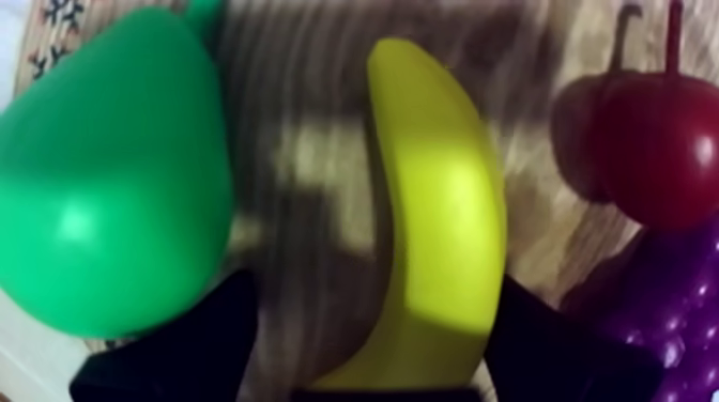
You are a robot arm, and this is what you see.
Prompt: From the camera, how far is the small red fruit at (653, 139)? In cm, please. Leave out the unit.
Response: 8.8

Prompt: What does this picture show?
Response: It shows a gripper's dark fingers on either side of a yellow banana, with other colourful toy-like fruits around it on a brown surface.

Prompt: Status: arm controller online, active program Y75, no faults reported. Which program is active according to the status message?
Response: Program Y75

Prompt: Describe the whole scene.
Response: Several shiny toy-like fruits lie on a brown, wood-patterned surface: a green pear shape on the left, a yellow banana in the middle, and a red cherry-like fruit on the right above a bumpy purple bunch that looks like grapes. Two dark gripper fingers reach in from the bottom, one on each side of the banana. The image is a little blurry, with shadows falling across the surface.

